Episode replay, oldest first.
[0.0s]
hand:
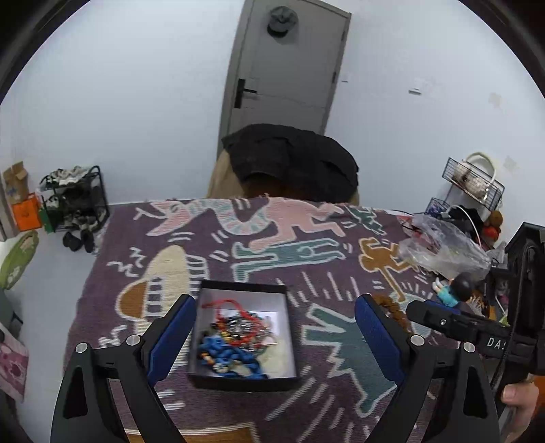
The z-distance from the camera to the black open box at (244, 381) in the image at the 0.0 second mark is 15.7 cm.
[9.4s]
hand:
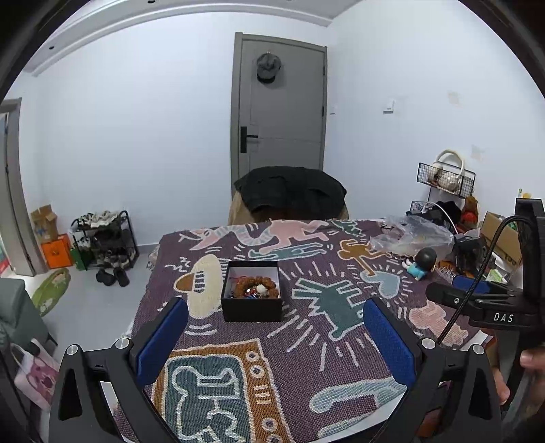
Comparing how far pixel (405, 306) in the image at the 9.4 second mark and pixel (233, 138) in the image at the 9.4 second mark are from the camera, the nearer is pixel (405, 306) in the image at the 9.4 second mark.
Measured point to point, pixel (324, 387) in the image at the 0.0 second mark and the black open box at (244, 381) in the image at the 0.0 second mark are 11.0 cm apart.
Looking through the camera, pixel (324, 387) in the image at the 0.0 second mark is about 20.0 cm away.
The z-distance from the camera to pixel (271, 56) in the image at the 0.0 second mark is 113.6 cm.
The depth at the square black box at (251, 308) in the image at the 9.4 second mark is 34.6 cm.
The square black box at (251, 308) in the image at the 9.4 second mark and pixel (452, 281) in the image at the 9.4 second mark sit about 55.2 cm from each other.
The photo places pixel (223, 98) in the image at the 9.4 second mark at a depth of 146.0 cm.
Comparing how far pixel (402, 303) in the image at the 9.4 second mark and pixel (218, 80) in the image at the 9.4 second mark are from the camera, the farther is pixel (218, 80) in the image at the 9.4 second mark.
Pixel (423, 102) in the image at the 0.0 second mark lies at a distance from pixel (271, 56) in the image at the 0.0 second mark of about 110.7 cm.
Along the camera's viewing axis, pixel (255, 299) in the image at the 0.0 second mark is 25.7 cm out.
